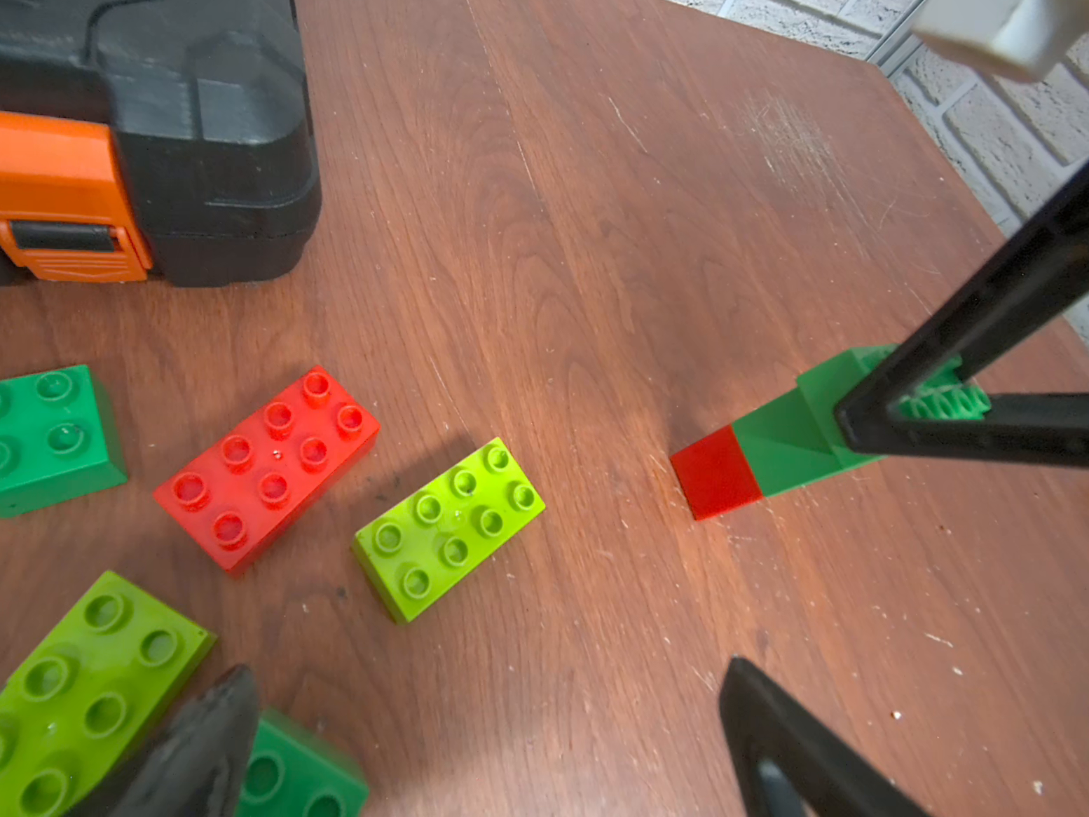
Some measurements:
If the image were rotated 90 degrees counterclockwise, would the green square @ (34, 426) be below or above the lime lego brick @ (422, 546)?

below

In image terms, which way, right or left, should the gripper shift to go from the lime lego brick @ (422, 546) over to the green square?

left

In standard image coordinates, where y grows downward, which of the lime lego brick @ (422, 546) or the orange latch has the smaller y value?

the orange latch

